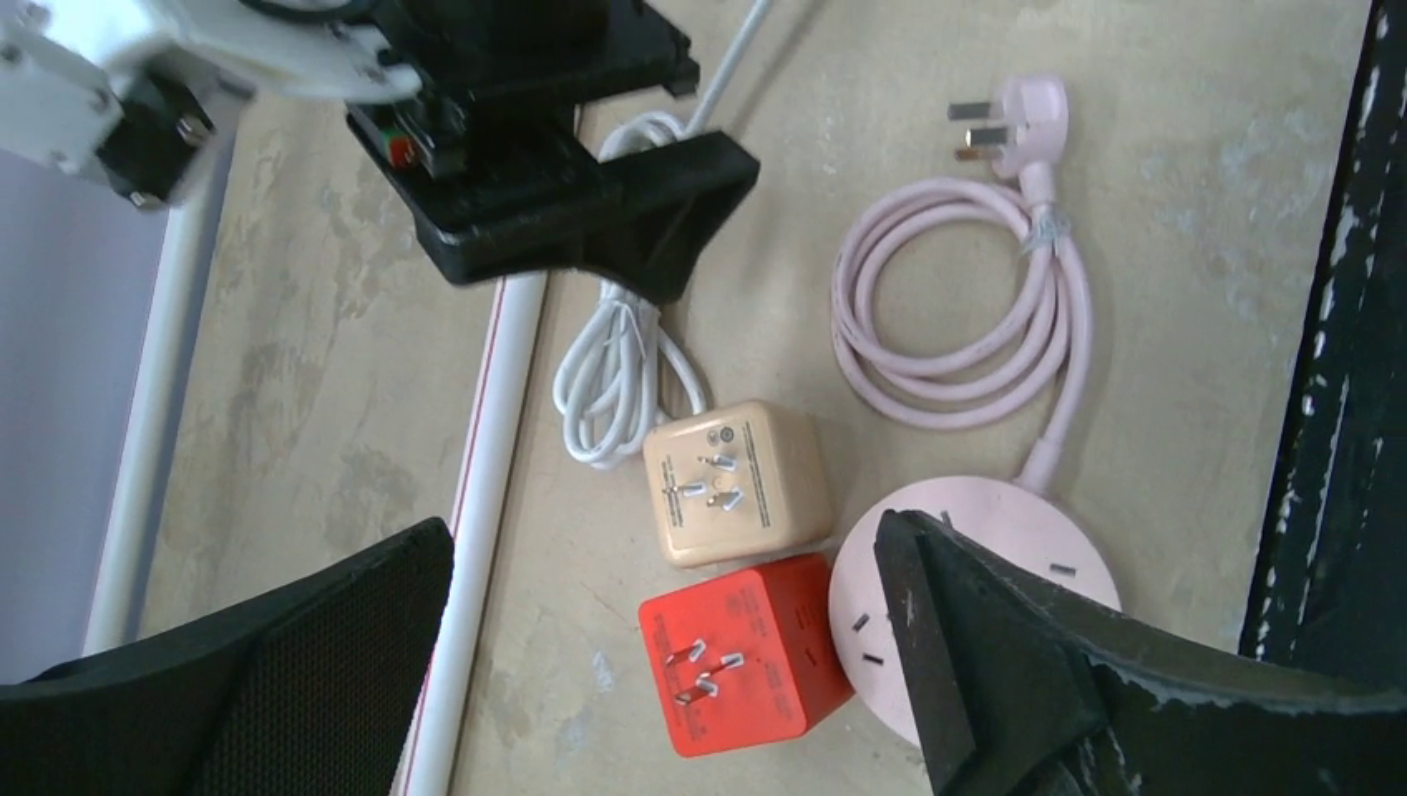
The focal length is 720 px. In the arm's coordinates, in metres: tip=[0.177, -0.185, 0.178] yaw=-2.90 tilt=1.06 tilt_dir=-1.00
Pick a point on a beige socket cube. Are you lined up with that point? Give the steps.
Beige socket cube: pixel (740, 496)
Where the gripper would land, going straight down: (878, 509)
Offset right in the picture ≈ -0.042 m
Offset up in the picture ≈ 0.004 m
Picture right, in the arm's axes = (cos(yaw), sin(yaw)) = (cos(-2.90), sin(-2.90)) = (-0.971, -0.239)
Picture up, in the arm's axes = (-sin(yaw), cos(yaw)) = (0.239, -0.971)
Move = offset right × picture right + offset up × picture up = -0.042 × (-0.971, -0.239) + 0.004 × (0.239, -0.971) = (0.042, 0.006) m
New position = tip + move = (0.177, -0.185) + (0.042, 0.006) = (0.219, -0.179) m
Length of the move = √(0.042² + 0.006²) = 0.042 m
Lined up (within 0.02 m)? 0.042 ≥ 0.02, so no
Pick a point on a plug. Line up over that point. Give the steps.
Plug: pixel (745, 664)
Where the gripper would land, going straight down: (878, 509)
Offset right in the picture ≈ -0.040 m
Offset up in the picture ≈ -0.055 m
Picture right, in the arm's axes = (cos(yaw), sin(yaw)) = (cos(-2.90), sin(-2.90)) = (-0.971, -0.239)
Picture up, in the arm's axes = (-sin(yaw), cos(yaw)) = (0.239, -0.971)
Move = offset right × picture right + offset up × picture up = -0.040 × (-0.971, -0.239) + (-0.055) × (0.239, -0.971) = (0.026, 0.063) m
New position = tip + move = (0.177, -0.185) + (0.026, 0.063) = (0.203, -0.122) m
Length of the move = √(0.026² + 0.063²) = 0.068 m
Lined up already (within 0.02 m)? 0.068 ≥ 0.02, so no
